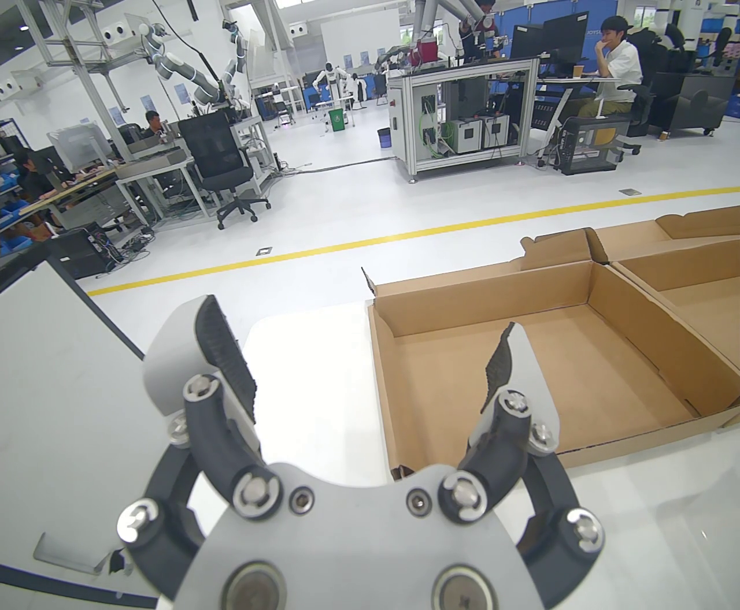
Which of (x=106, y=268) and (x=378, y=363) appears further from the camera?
(x=106, y=268)

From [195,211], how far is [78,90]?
2600 millimetres

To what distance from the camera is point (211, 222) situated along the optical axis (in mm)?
3096

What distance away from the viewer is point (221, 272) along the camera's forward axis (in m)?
2.19

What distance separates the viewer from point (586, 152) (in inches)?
95.28

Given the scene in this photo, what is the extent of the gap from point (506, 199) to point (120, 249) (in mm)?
3941

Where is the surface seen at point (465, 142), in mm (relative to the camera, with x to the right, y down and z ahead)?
(1075, -1699, 2769)

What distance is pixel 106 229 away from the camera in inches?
123.00

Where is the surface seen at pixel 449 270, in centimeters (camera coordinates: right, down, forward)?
(55.0, -24.0, 170.9)

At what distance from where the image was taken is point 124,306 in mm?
2069

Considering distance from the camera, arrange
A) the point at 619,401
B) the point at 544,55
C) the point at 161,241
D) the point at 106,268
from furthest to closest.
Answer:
the point at 161,241
the point at 106,268
the point at 544,55
the point at 619,401

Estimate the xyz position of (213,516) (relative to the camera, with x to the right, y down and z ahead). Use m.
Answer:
(-0.145, 0.204, 0.259)

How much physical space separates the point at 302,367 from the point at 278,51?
717.5cm

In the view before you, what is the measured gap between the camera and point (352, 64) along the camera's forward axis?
5.09 meters

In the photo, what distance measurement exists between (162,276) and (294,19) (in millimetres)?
5806

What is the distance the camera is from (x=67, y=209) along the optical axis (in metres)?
2.58

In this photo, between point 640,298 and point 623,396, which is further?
point 640,298

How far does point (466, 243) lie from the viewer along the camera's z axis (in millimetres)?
1893

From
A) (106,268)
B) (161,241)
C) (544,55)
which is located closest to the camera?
(544,55)

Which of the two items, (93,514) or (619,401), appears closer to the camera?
(619,401)

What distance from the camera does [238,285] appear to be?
6.536 ft

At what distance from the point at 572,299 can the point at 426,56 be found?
3.26 meters

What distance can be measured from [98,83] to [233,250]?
12.750ft
